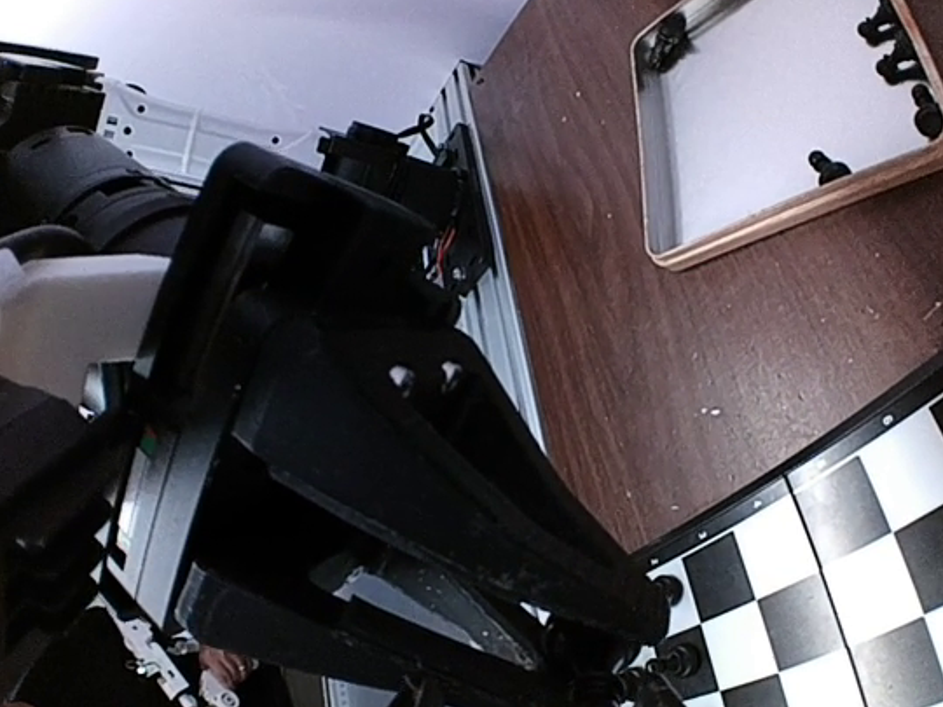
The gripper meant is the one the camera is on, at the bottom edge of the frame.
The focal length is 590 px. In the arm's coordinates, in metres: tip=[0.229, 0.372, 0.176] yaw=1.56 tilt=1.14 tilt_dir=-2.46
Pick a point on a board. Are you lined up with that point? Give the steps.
Board: at (879, 634)
Spot straight below the gripper: (571, 697)
Error right in the image ≈ 0.001 m
Error up in the image ≈ -0.005 m (measured parallel to the ground, though from here the point appears above the landing spot)
Image right, in the arm's axes = (cos(yaw), sin(yaw)) = (cos(1.56), sin(1.56)) = (0.011, 1.000)
Image up, in the arm's axes = (-sin(yaw), cos(yaw)) = (-1.000, 0.011)
Move = error right × image right + error up × image up = 0.001 × (0.011, 1.000) + (-0.005) × (-1.000, 0.011) = (0.005, 0.001) m
Goal = tip + move = (0.229, 0.372) + (0.005, 0.001) = (0.234, 0.373) m
Length of the move = √(0.005² + 0.001²) = 0.005 m
Lined up (within 0.02 m)? 0.005 < 0.02, so yes
